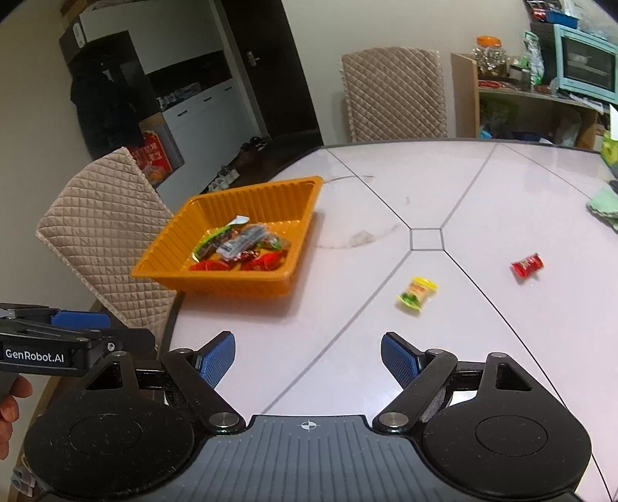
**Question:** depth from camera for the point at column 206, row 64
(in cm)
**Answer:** 223.1 centimeters.

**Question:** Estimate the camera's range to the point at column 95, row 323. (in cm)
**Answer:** 18.8 centimeters.

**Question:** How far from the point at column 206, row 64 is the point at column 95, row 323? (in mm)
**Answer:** 3031 millimeters.

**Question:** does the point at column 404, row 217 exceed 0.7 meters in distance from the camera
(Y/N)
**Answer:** N.

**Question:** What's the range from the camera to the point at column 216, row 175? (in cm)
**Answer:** 251.6 centimeters.

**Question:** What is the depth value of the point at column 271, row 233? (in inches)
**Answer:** 17.6 inches.

